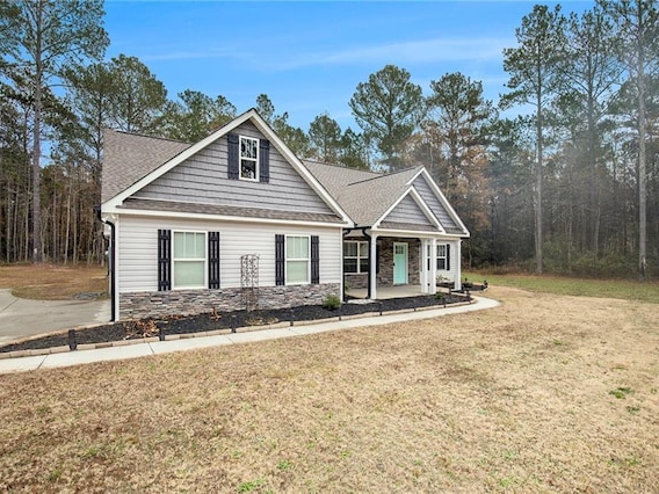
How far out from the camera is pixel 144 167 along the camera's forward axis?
404 inches

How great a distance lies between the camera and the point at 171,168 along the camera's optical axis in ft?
28.8

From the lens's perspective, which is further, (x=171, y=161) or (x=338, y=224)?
(x=338, y=224)

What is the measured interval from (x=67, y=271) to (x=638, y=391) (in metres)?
29.2

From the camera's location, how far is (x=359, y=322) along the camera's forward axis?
9029mm

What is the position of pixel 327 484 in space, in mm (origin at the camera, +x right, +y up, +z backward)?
(-13, -1898, -2733)

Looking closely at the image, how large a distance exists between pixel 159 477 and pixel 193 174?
776cm

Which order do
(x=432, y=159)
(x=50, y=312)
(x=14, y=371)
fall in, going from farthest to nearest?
(x=432, y=159) → (x=50, y=312) → (x=14, y=371)

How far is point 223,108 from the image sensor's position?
95.2 feet

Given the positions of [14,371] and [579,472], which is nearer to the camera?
[579,472]

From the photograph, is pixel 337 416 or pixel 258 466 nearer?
pixel 258 466

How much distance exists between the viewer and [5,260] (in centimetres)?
3309

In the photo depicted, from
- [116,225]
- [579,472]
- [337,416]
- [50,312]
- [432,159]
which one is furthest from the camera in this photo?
[432,159]

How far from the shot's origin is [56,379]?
16.1ft

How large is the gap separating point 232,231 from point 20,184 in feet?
106

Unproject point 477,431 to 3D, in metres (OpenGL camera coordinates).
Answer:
(1.55, -1.93, -3.56)

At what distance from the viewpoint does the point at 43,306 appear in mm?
10823

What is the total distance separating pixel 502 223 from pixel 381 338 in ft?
92.0

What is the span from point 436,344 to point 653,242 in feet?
86.5

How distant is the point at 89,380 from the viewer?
4.88m

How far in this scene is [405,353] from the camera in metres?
6.34

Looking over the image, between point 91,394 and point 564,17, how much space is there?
30.8 metres

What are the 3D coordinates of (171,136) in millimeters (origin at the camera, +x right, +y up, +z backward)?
(-13070, 9160, -28249)
